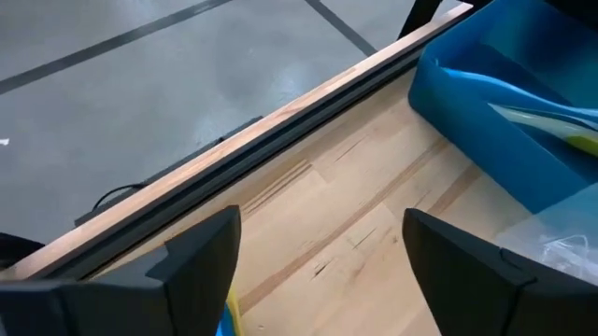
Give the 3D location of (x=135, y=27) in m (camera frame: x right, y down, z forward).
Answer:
(-0.835, -0.717, 1.503)

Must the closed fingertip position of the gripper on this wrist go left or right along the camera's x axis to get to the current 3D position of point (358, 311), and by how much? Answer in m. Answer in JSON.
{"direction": "right", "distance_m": 0.035}

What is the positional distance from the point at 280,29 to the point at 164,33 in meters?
0.571

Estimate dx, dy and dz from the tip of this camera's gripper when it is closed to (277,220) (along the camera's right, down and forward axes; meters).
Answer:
(-0.032, 0.026, 0.159)

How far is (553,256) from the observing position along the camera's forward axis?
273 mm

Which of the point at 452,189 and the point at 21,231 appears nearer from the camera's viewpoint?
the point at 452,189

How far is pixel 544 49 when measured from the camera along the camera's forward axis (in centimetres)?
35.6

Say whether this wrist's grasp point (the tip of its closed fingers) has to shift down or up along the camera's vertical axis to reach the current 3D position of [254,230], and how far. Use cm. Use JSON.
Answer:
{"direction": "down", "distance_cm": 3.3}

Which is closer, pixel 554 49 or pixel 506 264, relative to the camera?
pixel 506 264

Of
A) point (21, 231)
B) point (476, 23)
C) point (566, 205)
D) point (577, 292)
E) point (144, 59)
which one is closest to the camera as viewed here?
point (577, 292)

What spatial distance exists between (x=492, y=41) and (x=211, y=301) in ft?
1.481

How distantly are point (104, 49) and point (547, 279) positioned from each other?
5.859 feet

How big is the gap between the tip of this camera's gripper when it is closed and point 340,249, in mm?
162

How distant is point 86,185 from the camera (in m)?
1.116

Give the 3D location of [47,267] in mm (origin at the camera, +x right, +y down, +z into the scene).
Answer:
(-193, 74, 227)

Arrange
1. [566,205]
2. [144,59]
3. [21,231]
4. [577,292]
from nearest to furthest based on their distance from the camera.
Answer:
[577,292], [566,205], [21,231], [144,59]

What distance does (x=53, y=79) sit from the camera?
4.338 feet

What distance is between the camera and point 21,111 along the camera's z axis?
49.01 inches

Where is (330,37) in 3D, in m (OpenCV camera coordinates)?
(0.144, -0.660, 1.502)

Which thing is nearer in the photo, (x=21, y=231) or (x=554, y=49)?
(x=554, y=49)

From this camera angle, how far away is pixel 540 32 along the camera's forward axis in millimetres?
352

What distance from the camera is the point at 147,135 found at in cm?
121.9

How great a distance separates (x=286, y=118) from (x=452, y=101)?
0.160m

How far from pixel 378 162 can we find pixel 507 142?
0.371 ft

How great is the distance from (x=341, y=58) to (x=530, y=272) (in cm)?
149.2

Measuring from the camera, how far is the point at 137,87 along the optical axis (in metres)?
1.327

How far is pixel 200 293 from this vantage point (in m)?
0.071
